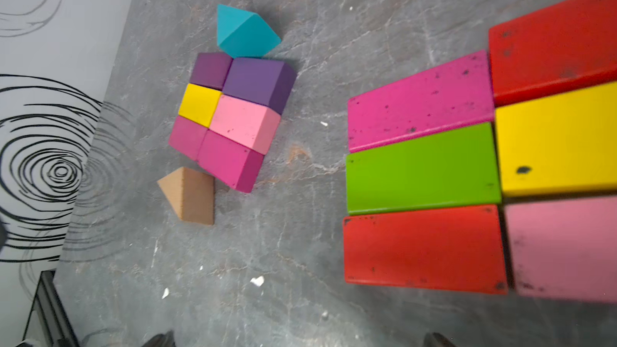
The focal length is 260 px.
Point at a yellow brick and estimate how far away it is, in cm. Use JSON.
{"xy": [592, 138], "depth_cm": 8.1}
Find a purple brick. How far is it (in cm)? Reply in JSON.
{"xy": [261, 81], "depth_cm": 18.3}
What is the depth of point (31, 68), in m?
0.441
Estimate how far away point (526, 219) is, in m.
0.086
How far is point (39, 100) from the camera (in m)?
0.455
